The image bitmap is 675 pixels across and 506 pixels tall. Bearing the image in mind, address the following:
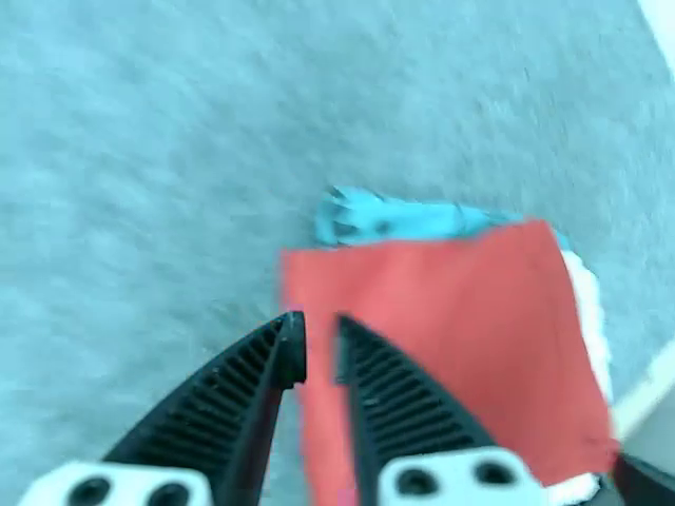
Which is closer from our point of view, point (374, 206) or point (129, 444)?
point (129, 444)

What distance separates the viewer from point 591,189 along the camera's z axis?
35.3 cm

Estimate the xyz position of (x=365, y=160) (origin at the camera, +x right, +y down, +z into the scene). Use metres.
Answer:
(0.025, -0.054, 0.299)

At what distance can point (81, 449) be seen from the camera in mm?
236

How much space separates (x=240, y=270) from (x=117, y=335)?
0.071m

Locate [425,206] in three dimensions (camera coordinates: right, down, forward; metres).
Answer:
(0.060, -0.025, 0.289)

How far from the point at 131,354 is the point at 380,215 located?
154 millimetres

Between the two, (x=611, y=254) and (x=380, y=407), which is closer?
(x=380, y=407)

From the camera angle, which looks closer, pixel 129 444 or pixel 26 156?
pixel 129 444

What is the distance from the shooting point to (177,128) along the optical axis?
0.272 meters

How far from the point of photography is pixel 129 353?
24.8cm

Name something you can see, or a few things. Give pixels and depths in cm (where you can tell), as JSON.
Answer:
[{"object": "teal shirt", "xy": [401, 221], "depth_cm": 28.1}, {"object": "red shirt", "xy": [444, 347]}, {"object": "white shirt", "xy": [585, 307]}]

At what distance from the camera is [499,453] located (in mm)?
75

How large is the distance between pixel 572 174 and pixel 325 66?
19.5 cm

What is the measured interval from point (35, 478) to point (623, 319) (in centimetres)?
37.2

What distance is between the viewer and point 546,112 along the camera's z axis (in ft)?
1.144

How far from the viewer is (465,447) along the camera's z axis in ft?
0.266

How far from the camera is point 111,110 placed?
0.264 metres
